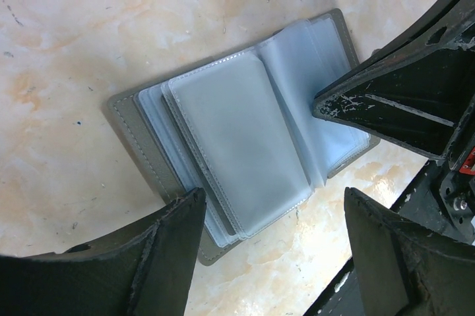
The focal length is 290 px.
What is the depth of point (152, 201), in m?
0.149
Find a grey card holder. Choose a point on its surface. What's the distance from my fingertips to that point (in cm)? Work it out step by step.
Where the fingertips would meet: at (274, 195), depth ~ 14.9 cm
Grey card holder: at (225, 135), depth ~ 15.3 cm
Forward = object depth - fingertip depth = 15.3 - 14.9 = 0.4 cm
Right of the fingertips ~ -2.6 cm
Down from the fingertips ~ -3.2 cm
Distance = sqrt(forward**2 + right**2 + down**2) = sqrt(0.4**2 + (-2.6)**2 + (-3.2)**2) = 4.1 cm
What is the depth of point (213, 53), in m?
0.159
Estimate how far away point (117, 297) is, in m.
0.066
